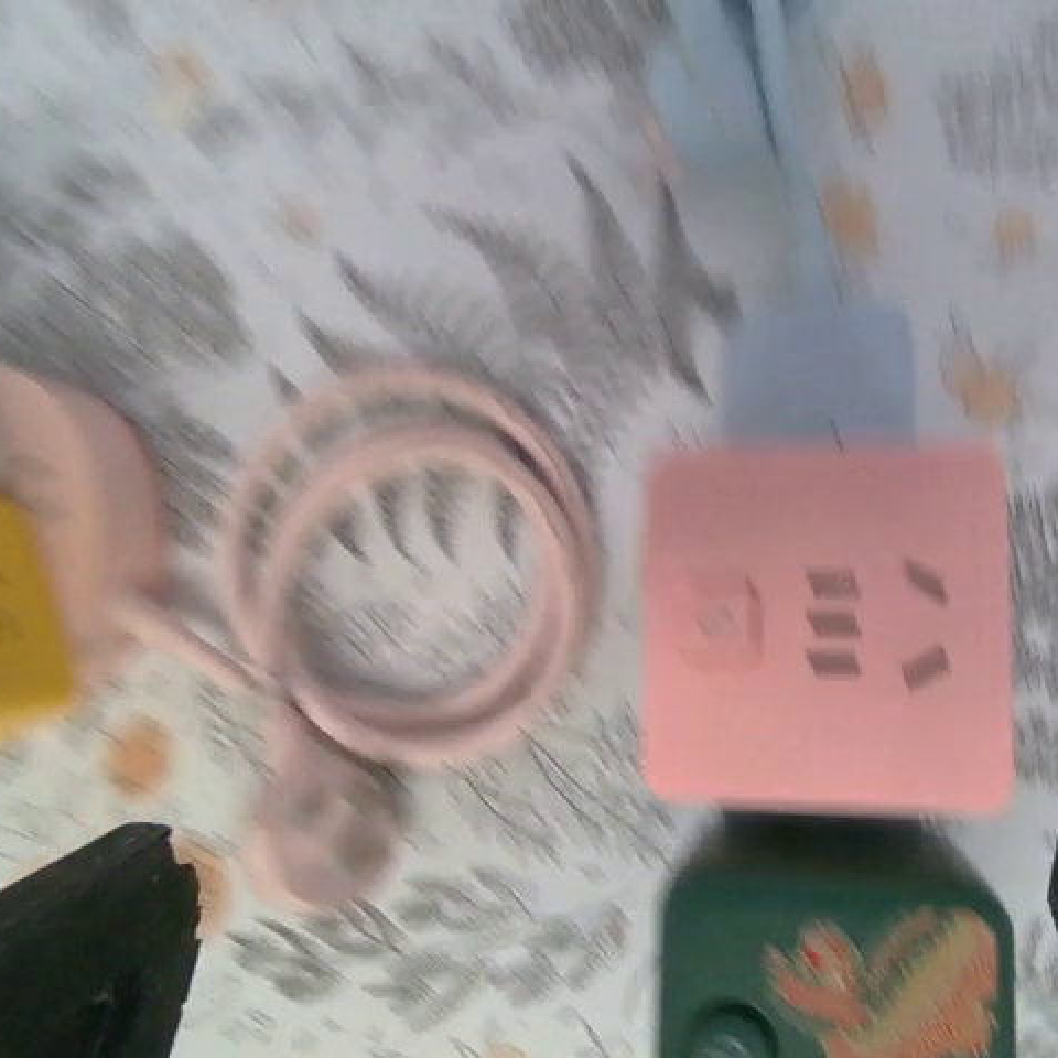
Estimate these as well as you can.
Question: After a horizontal flip (left swapped with right), which half of the image would the pink socket cube near (829, 688) be in, right or left?
[A] left
[B] right
Answer: A

Question: Dragging the dark green socket cube near (836, 953) to the left in the image: toward the centre or away from the centre?
[A] toward the centre
[B] away from the centre
Answer: A

Question: Taking x to grow rightward, would the offset dx = x_object - x_centre for the dark green socket cube near (836, 953) be positive or negative?
[A] positive
[B] negative
Answer: A

Question: Which has less clearance from the photo's top edge, the pink socket cube near (829, 688) or the dark green socket cube near (836, 953)?
[A] the dark green socket cube
[B] the pink socket cube
Answer: B

